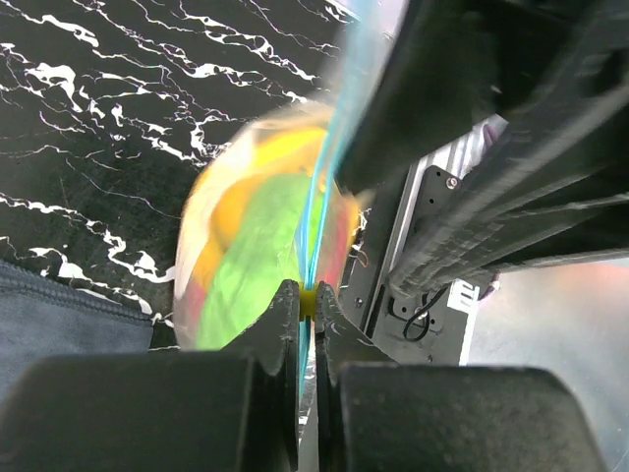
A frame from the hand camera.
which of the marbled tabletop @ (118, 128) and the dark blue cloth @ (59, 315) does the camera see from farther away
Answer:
My answer is the marbled tabletop.
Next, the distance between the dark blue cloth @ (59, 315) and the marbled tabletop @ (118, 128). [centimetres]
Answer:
approx 18.3 cm
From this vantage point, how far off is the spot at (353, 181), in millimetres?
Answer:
About 166 mm.
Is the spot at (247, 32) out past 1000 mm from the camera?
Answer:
no
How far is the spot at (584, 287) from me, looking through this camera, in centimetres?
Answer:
Around 55.2 cm.
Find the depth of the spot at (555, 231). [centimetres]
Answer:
11.9 cm or so.
